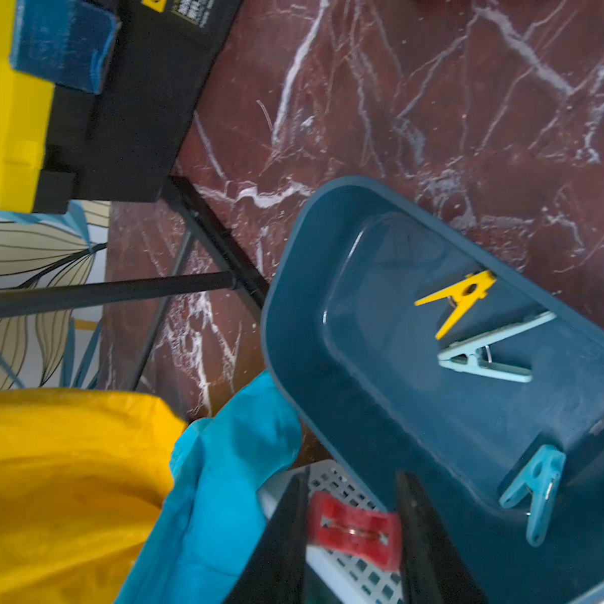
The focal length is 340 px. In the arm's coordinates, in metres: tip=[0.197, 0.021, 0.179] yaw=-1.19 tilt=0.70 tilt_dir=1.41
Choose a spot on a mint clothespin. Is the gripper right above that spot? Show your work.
Mint clothespin: at (471, 350)
Where the gripper would land: (497, 352)
Offset right in the image ≈ -0.014 m
Offset up in the image ≈ 0.001 m
Image right, in the arm's axes = (cos(yaw), sin(yaw)) = (cos(-1.19), sin(-1.19)) = (0.372, -0.928)
Image up, in the arm's axes = (-sin(yaw), cos(yaw)) = (0.928, 0.372)
Move = offset right × image right + offset up × image up = -0.014 × (0.372, -0.928) + 0.001 × (0.928, 0.372) = (-0.004, 0.013) m
New position = tip + move = (0.197, 0.021) + (-0.004, 0.013) = (0.193, 0.034) m
Distance to move = √((-0.004)² + 0.013²) = 0.014 m
Lined up (within 0.02 m)? 0.014 < 0.02, so yes
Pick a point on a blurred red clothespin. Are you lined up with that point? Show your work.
Blurred red clothespin: at (356, 531)
Where the gripper would land: (497, 352)
Offset right in the image ≈ -0.004 m
Offset up in the image ≈ -0.019 m
Image right, in the arm's axes = (cos(yaw), sin(yaw)) = (cos(-1.19), sin(-1.19)) = (0.372, -0.928)
Image up, in the arm's axes = (-sin(yaw), cos(yaw)) = (0.928, 0.372)
Move = offset right × image right + offset up × image up = -0.004 × (0.372, -0.928) + (-0.019) × (0.928, 0.372) = (-0.019, -0.003) m
New position = tip + move = (0.197, 0.021) + (-0.019, -0.003) = (0.178, 0.018) m
Distance to move = √((-0.019)² + (-0.003)²) = 0.019 m
Lined up (within 0.02 m)? 0.019 < 0.02, so yes
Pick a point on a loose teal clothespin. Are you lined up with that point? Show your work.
Loose teal clothespin: at (536, 491)
Where the gripper would land: (497, 352)
Offset right in the image ≈ 0.030 m
Offset up in the image ≈ -0.077 m
Image right, in the arm's axes = (cos(yaw), sin(yaw)) = (cos(-1.19), sin(-1.19)) = (0.372, -0.928)
Image up, in the arm's axes = (-sin(yaw), cos(yaw)) = (0.928, 0.372)
Move = offset right × image right + offset up × image up = 0.030 × (0.372, -0.928) + (-0.077) × (0.928, 0.372) = (-0.060, -0.056) m
New position = tip + move = (0.197, 0.021) + (-0.060, -0.056) = (0.137, -0.035) m
Distance to move = √((-0.060)² + (-0.056)²) = 0.082 m
Lined up (within 0.02 m)? 0.082 ≥ 0.02, so no
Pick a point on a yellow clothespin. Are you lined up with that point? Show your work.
Yellow clothespin: at (458, 301)
Where the gripper would land: (497, 352)
Offset right in the image ≈ -0.025 m
Offset up in the image ≈ 0.031 m
Image right, in the arm's axes = (cos(yaw), sin(yaw)) = (cos(-1.19), sin(-1.19)) = (0.372, -0.928)
Image up, in the arm's axes = (-sin(yaw), cos(yaw)) = (0.928, 0.372)
Move = offset right × image right + offset up × image up = -0.025 × (0.372, -0.928) + 0.031 × (0.928, 0.372) = (0.019, 0.035) m
New position = tip + move = (0.197, 0.021) + (0.019, 0.035) = (0.216, 0.056) m
Distance to move = √(0.019² + 0.035²) = 0.040 m
Lined up (within 0.02 m)? 0.040 ≥ 0.02, so no
